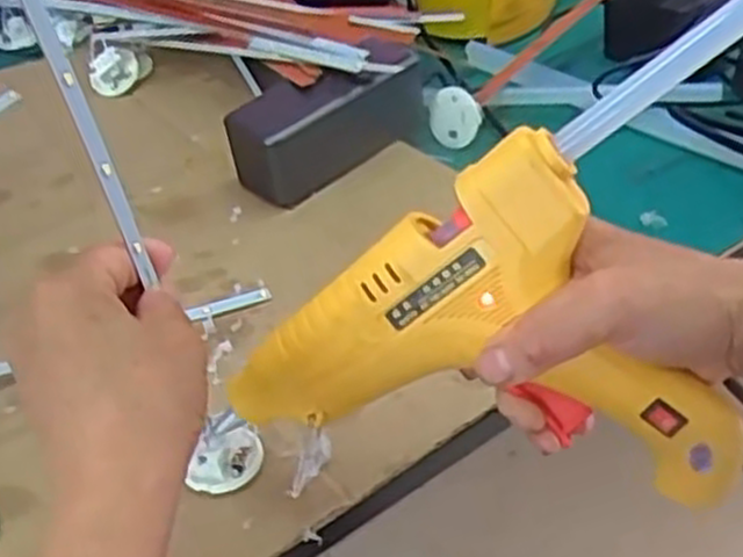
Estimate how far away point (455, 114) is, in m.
0.612
